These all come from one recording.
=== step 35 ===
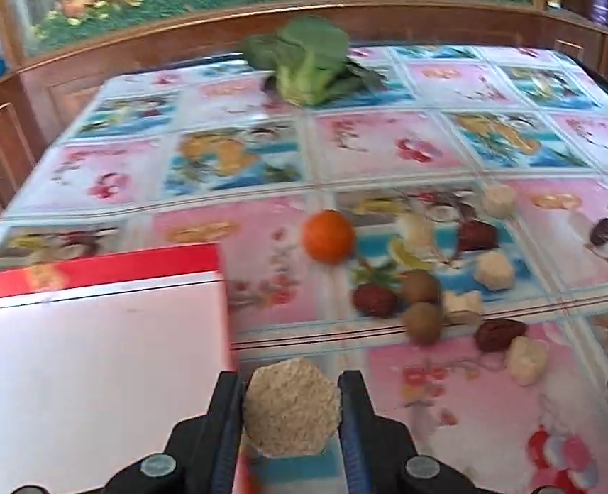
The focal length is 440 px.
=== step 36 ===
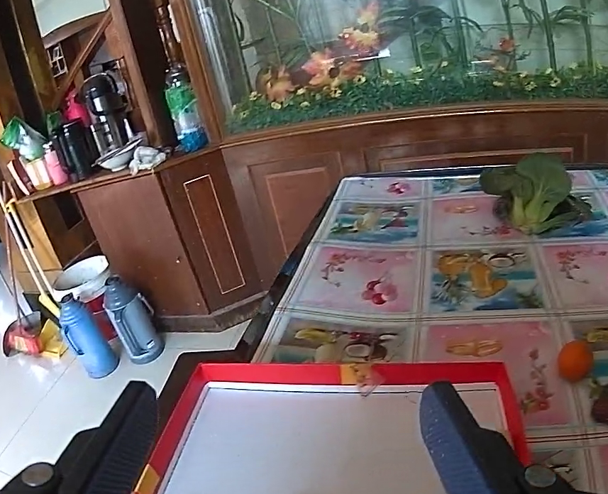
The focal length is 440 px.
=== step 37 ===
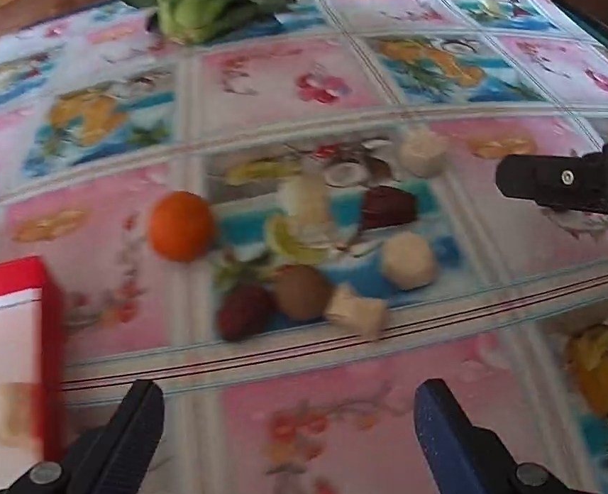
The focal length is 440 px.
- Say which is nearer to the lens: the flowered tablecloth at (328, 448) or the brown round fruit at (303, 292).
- the flowered tablecloth
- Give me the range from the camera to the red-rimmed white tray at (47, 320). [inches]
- 6.6 in
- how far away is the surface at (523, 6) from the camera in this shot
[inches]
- 17.3 in
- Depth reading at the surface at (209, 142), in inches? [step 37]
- 10.6 in
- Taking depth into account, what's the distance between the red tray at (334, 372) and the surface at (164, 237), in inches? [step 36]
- 52.1 in
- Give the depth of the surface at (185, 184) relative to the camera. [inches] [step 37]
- 9.6 in
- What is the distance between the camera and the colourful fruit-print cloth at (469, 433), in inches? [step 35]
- 7.3 in
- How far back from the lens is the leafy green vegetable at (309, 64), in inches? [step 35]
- 17.5 in
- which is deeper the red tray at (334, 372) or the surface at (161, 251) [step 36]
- the surface at (161, 251)
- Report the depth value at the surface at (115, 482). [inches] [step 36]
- 3.0 in
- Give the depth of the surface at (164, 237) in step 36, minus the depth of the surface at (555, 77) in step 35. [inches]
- 39.4 in
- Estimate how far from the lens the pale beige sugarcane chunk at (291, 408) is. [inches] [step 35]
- 4.1 in
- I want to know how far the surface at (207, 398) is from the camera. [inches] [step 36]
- 14.0 in
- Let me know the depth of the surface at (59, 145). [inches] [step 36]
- 57.0 in
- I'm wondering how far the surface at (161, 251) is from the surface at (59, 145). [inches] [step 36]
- 22.9 in
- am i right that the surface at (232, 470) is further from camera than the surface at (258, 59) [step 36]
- no
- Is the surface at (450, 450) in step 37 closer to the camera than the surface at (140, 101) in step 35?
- yes
